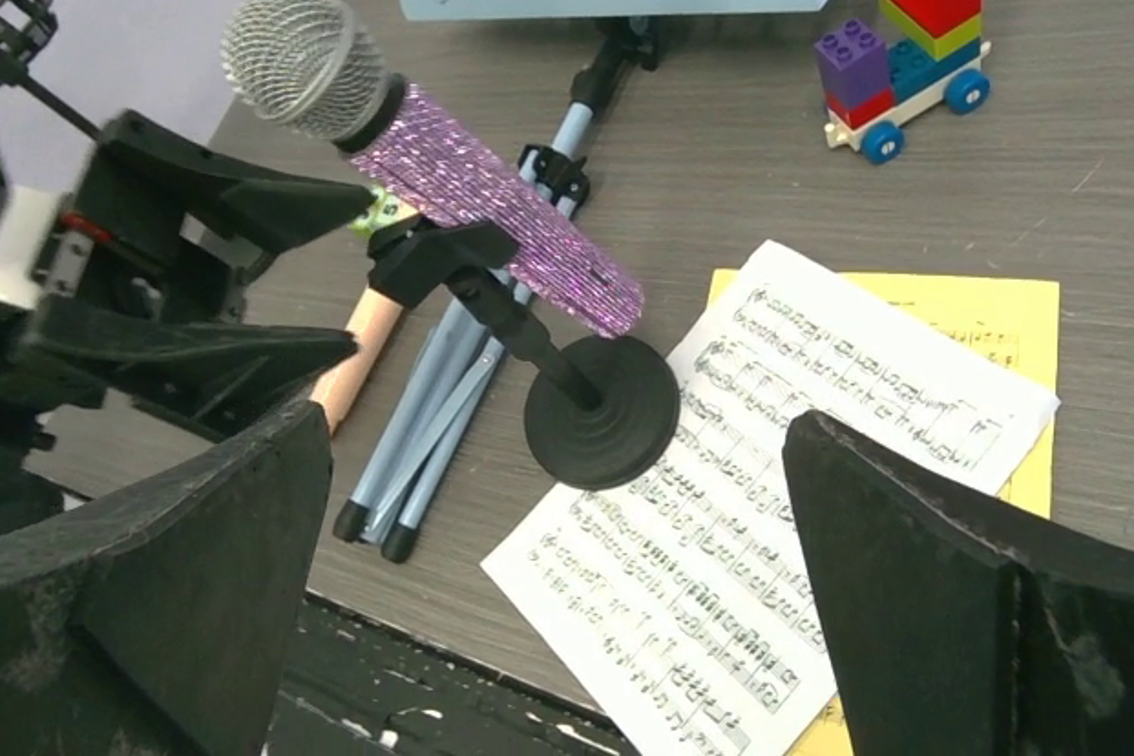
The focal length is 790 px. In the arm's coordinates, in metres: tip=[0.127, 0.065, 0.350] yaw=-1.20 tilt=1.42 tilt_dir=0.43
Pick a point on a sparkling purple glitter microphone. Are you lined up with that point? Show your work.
Sparkling purple glitter microphone: pixel (309, 75)
Going straight down, the gripper lands at: (816, 656)
Gap right in the image ≈ -0.095 m
Gap up in the image ≈ 0.147 m
Image right, in the arm's axes = (cos(yaw), sin(yaw)) = (cos(-1.20), sin(-1.20)) = (0.362, -0.932)
Image up, in the arm's axes = (-sin(yaw), cos(yaw)) = (0.932, 0.362)
Move = gap right * image right + gap up * image up = -0.095 * (0.362, -0.932) + 0.147 * (0.932, 0.362) = (0.103, 0.142) m
Goal = tip + move = (0.127, 0.065) + (0.103, 0.142) = (0.230, 0.207) m
Length of the move = sqrt(0.103^2 + 0.142^2) = 0.175 m
Lined up (within 0.02 m)? 0.175 >= 0.02, so no
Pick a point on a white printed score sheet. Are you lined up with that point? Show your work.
White printed score sheet: pixel (647, 572)
Going straight down, the gripper lands at: (816, 656)
Gap right in the image ≈ -0.092 m
Gap up in the image ≈ 0.054 m
Image right, in the arm's axes = (cos(yaw), sin(yaw)) = (cos(-1.20), sin(-1.20)) = (0.362, -0.932)
Image up, in the arm's axes = (-sin(yaw), cos(yaw)) = (0.932, 0.362)
Move = gap right * image right + gap up * image up = -0.092 * (0.362, -0.932) + 0.054 * (0.932, 0.362) = (0.017, 0.105) m
Goal = tip + move = (0.127, 0.065) + (0.017, 0.105) = (0.144, 0.170) m
Length of the move = sqrt(0.017^2 + 0.105^2) = 0.106 m
Lined up (within 0.02 m)? 0.106 >= 0.02, so no
